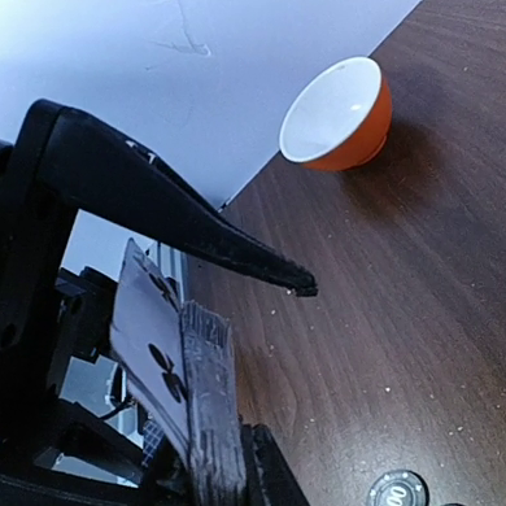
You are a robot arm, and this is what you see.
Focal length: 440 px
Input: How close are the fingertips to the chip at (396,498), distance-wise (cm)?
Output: 18.1
